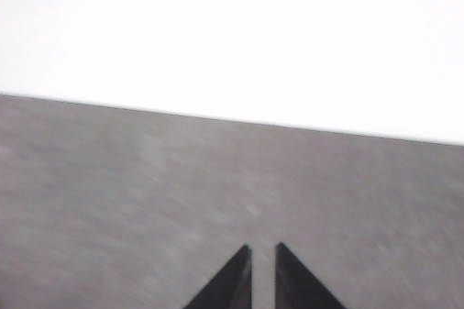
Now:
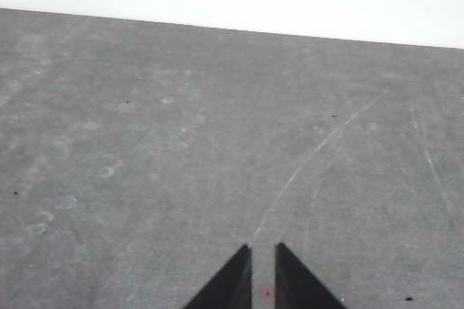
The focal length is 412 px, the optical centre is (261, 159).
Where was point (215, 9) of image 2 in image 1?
[298, 113]
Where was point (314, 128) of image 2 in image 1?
[381, 249]
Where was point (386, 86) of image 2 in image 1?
[453, 200]
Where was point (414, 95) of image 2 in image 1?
out of view
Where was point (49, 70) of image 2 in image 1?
[165, 176]
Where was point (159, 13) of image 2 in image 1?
[250, 115]
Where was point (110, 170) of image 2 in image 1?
hidden
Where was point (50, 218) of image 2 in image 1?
out of view
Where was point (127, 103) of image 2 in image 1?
[224, 213]
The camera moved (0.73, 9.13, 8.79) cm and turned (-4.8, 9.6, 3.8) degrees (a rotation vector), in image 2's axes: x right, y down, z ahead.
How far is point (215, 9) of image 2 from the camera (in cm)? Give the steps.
In image 1: (298, 113)
Lens distortion: small
With the camera's turn undone = (298, 113) rotated by (4.8, -9.6, -3.8) degrees = (225, 78)
Parallax in y = 78 - 9 = 69 px
Pixels from centre = 78 - 159 = -81 px
Depth = (focal length * move down - pixels from centre * move ahead) / parallax = (412 * 9.13 - (-81) * 8.79) / 69 = (3761.56 - (-711.99)) / 69 = 4473.55 / 69 = 64.8 cm
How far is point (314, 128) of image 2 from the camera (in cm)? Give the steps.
In image 1: (381, 249)
Lens distortion: small
With the camera's turn undone = (381, 249) rotated by (4.8, -9.6, -3.8) degrees = (312, 205)
Parallax in y = 205 - 128 = 77 px
Pixels from centre = 205 - 159 = 46 px
Depth = (focal length * move down - pixels from centre * move ahead) / parallax = (412 * 9.13 - 46 * 8.79) / 77 = (3761.56 - 404.34) / 77 = 3357.22 / 77 = 43.6 cm
